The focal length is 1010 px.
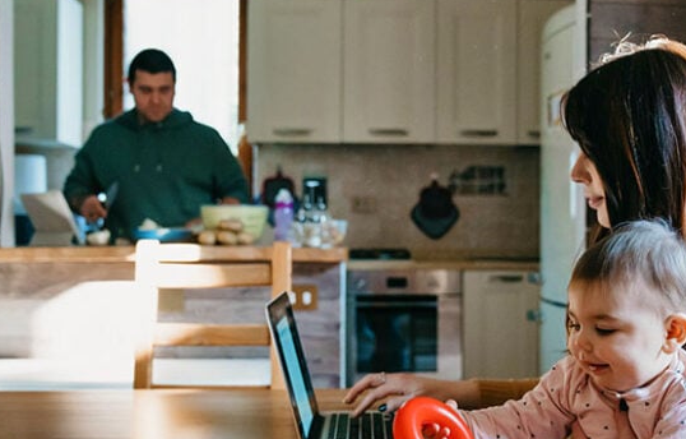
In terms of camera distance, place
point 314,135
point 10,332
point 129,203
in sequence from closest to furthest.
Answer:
point 10,332, point 129,203, point 314,135

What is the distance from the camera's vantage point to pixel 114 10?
5.83 m

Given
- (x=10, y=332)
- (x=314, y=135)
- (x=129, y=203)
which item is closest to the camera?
(x=10, y=332)

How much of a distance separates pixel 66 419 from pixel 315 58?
361 centimetres

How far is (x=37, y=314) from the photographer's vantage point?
3.60 meters

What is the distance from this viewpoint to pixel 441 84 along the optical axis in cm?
514

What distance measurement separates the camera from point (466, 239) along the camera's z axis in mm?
5451

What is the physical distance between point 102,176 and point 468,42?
6.42ft

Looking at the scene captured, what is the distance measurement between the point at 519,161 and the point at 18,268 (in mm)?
2815

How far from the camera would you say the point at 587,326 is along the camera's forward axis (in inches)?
43.4

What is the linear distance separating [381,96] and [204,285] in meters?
2.94

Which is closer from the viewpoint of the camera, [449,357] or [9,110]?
[9,110]

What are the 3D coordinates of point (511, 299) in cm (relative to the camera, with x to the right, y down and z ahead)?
(80, 37, 472)

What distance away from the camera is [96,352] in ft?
11.8

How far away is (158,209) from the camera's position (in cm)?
425

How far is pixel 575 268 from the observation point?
115 centimetres

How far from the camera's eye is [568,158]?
3976mm

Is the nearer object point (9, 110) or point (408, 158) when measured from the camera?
point (9, 110)

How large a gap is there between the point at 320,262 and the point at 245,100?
274cm

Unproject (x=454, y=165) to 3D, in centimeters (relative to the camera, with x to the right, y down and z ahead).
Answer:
(60, -29, 544)

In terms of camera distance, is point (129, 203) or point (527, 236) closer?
point (129, 203)

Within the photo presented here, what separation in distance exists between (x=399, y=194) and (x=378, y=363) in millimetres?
1115

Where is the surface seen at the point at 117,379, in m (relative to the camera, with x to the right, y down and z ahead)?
(-0.73, 0.52, 3.37)
